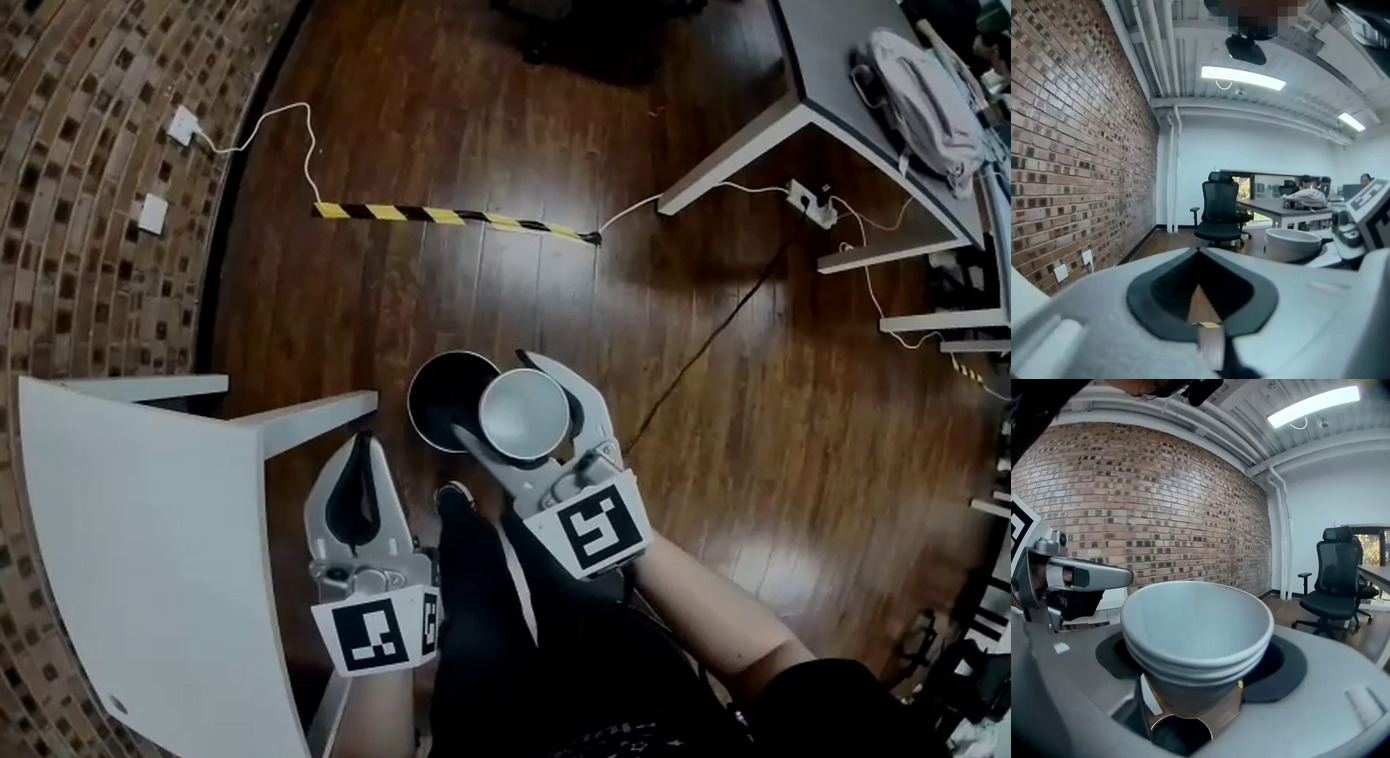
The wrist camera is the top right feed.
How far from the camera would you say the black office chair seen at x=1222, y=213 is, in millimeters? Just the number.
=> 1590
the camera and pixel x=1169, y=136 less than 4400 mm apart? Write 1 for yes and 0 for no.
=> 1
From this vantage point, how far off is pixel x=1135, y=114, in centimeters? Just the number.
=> 130.5
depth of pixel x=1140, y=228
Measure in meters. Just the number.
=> 1.613
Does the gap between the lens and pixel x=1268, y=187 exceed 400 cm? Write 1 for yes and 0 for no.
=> 0
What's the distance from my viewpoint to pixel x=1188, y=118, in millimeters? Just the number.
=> 2426
